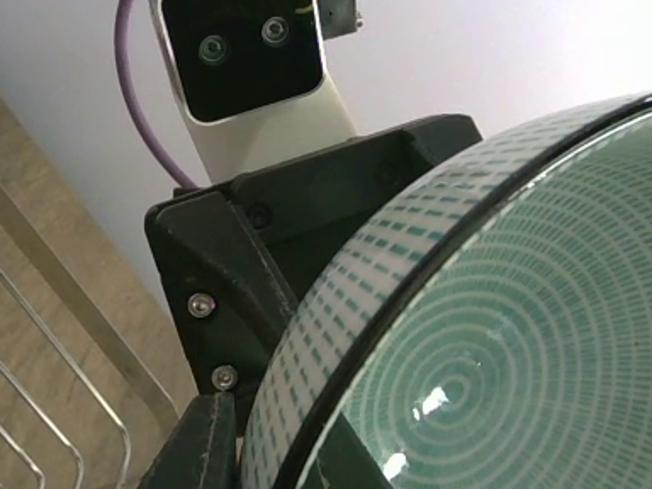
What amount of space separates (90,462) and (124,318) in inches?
6.90

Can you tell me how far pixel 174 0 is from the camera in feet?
0.53

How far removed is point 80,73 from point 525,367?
640 millimetres

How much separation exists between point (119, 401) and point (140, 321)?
120 mm

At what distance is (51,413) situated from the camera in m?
0.46

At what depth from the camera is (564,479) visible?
13.7cm

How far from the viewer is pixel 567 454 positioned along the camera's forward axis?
0.450ft

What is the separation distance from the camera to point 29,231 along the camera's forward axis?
0.34m

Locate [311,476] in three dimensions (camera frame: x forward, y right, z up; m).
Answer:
(0.073, -0.002, -0.025)

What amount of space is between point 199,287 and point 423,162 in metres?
0.07

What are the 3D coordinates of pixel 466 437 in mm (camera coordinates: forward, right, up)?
(136, 27, -37)

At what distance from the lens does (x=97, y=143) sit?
27.48 inches

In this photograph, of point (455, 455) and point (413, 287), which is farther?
point (455, 455)

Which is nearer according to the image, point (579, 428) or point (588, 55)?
point (579, 428)

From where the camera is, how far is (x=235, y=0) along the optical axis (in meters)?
0.17

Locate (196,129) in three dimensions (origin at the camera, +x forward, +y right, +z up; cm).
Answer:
(18.6, -3.7, 3.3)

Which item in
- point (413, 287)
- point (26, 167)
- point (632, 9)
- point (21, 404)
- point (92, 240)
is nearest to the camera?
point (413, 287)

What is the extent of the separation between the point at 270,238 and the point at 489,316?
0.07m

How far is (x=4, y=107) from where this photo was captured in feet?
1.98

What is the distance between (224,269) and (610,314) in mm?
81

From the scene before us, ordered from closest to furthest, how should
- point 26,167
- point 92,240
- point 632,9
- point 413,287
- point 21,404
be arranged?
1. point 413,287
2. point 21,404
3. point 26,167
4. point 92,240
5. point 632,9

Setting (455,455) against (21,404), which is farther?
(21,404)

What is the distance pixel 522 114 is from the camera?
730 mm
